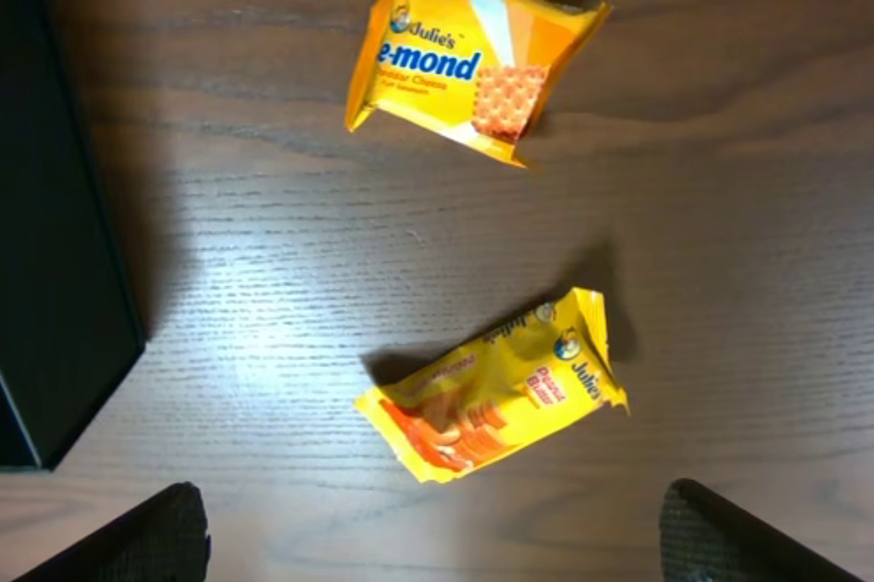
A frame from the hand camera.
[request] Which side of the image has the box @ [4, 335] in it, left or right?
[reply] left
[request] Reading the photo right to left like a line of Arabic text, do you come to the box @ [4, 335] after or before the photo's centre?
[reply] after
